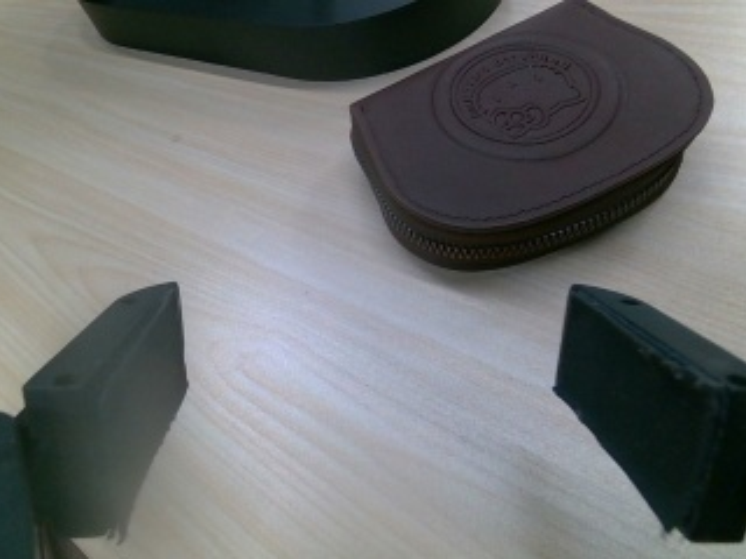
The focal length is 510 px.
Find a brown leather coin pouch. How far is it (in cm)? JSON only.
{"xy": [521, 145], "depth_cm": 16.1}
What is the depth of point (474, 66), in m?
0.183
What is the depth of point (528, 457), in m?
0.135
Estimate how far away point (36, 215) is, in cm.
24.6
